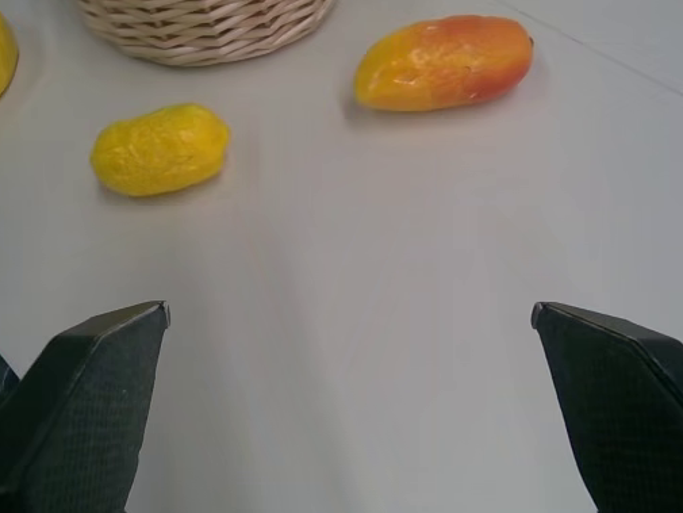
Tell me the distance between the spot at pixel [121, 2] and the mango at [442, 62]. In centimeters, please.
About 19.4 centimeters.
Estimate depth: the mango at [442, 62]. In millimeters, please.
306 millimeters from the camera.
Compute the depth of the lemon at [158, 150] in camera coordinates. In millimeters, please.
The camera is 279 millimeters from the lemon at [158, 150].
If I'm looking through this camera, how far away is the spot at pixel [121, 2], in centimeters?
Depth: 31.6 centimeters.
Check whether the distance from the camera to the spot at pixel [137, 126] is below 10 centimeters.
No.
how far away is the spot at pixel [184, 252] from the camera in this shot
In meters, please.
That's 0.291 meters.
